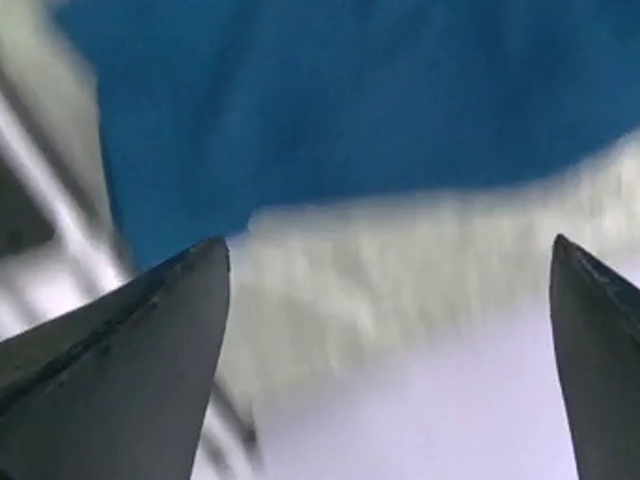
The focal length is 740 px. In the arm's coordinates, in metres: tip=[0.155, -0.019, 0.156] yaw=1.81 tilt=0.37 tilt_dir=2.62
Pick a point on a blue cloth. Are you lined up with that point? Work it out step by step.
Blue cloth: at (420, 0)
Where the gripper would land: (300, 1)
Gap right in the picture ≈ 0.043 m
Gap up in the picture ≈ -0.004 m
Picture right, in the arm's axes = (cos(yaw), sin(yaw)) = (cos(1.81), sin(1.81)) = (-0.237, 0.972)
Picture up, in the arm's axes = (-sin(yaw), cos(yaw)) = (-0.972, -0.237)
Move = gap right · picture right + gap up · picture up = 0.043 · (-0.237, 0.972) + (-0.004) · (-0.972, -0.237) = (-0.006, 0.043) m
New position = tip + move = (0.155, -0.019) + (-0.006, 0.043) = (0.149, 0.024) m
Distance to move = √((-0.006)² + 0.043²) = 0.043 m
Lined up (within 0.02 m)? 0.043 ≥ 0.02, so no
